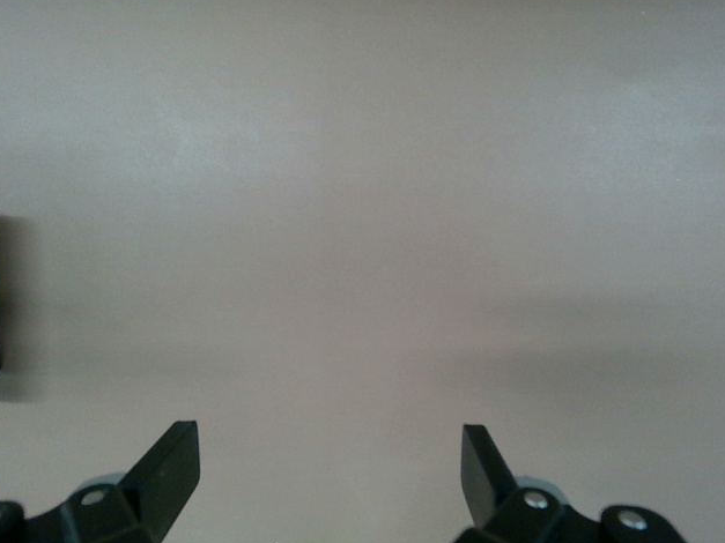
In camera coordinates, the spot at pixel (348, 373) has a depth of 0.585 m.
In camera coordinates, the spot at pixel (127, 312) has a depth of 0.585 m.
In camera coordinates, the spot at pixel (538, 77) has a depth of 0.520 m.
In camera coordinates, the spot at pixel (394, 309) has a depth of 0.569 m.
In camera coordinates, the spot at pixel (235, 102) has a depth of 0.539 m.
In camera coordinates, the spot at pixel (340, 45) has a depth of 0.525 m.
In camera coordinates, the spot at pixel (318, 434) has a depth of 0.600 m.
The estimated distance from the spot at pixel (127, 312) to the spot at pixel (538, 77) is 0.589 m.
